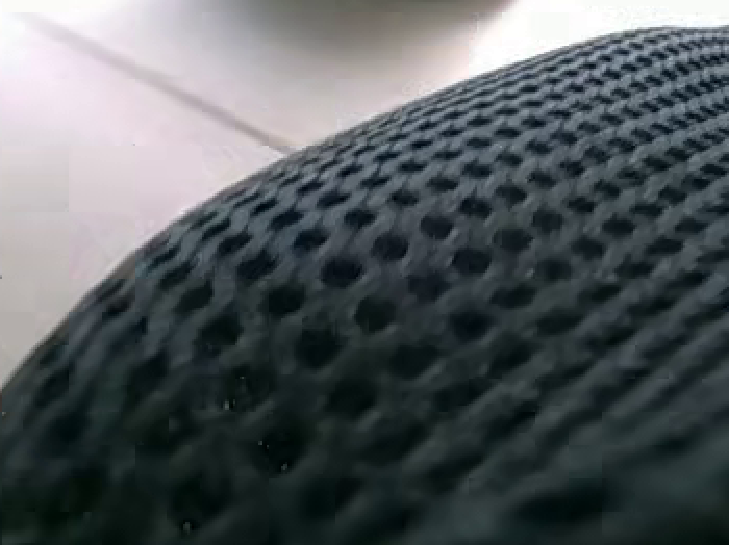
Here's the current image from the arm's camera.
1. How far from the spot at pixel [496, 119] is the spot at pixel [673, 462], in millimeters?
56 millimeters
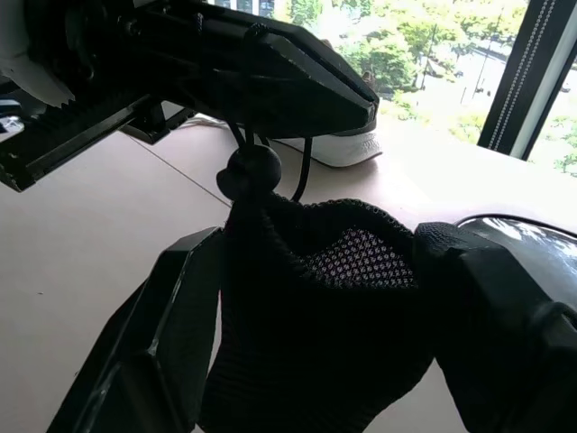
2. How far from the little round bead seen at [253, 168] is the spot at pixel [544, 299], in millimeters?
82 millimeters
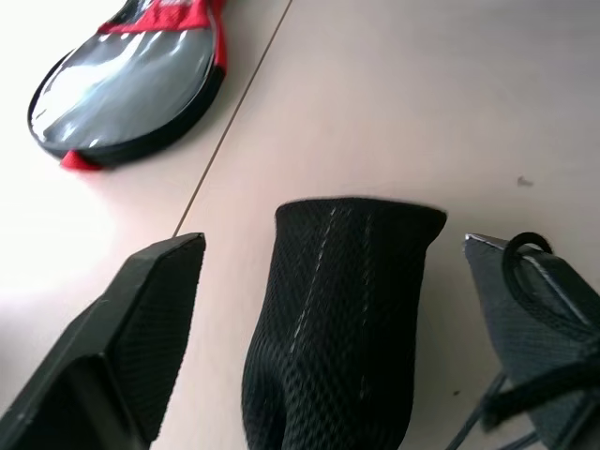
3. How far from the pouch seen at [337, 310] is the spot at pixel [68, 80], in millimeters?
324 millimeters
